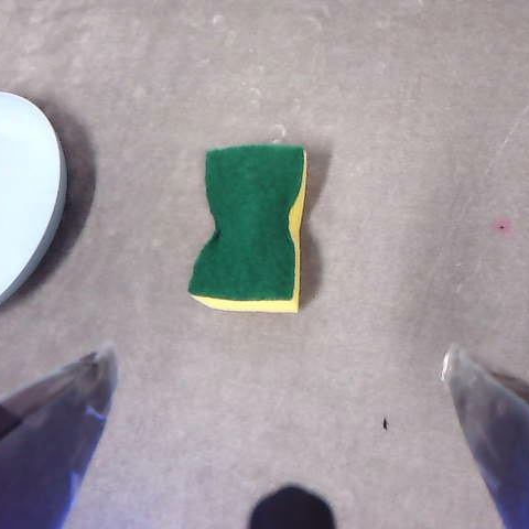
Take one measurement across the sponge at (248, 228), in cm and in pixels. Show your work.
True size ≈ 10.3 cm
Opposite edges: (243, 311), (253, 146)
Apparent size = sqrt((253 - 243)^2 + (311 - 146)^2) = 165 px
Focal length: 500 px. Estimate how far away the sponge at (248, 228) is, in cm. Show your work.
Depth = focal length * true size / apparent size = 500 * 10.3 / 165 = 31.2 cm
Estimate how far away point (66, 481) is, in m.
0.088
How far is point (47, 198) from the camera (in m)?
0.385
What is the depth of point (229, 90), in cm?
37.7
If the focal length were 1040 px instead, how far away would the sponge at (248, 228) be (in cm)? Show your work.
Depth = focal length * true size / apparent size = 1040 * 10.3 / 165 = 64.9 cm
